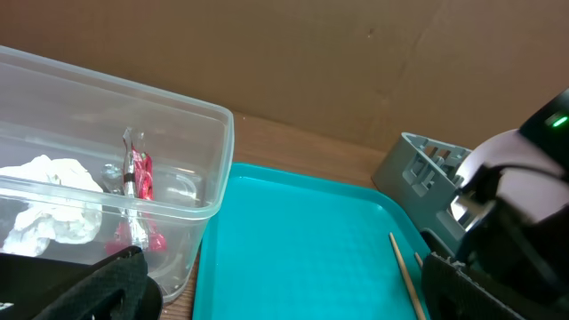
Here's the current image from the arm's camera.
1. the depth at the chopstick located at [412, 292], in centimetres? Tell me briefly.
32.9 centimeters or so.
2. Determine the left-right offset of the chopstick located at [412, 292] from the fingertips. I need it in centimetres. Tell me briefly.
14.6 centimeters to the right.
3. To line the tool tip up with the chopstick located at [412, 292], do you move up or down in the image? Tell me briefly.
Needs to go down.
